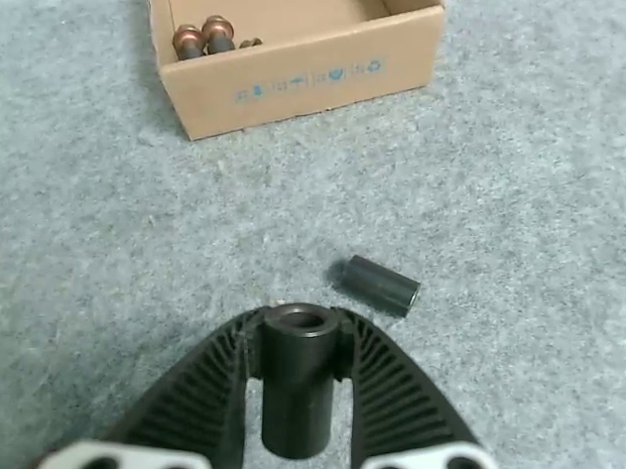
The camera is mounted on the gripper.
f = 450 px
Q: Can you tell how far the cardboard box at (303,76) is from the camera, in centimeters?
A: 24.6 cm
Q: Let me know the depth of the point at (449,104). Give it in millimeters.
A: 268 mm
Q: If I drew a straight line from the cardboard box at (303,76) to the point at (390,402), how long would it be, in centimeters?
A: 19.8 cm
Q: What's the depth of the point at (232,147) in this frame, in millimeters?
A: 263 mm
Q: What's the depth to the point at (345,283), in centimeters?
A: 20.8 cm
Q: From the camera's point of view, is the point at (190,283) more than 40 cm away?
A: no
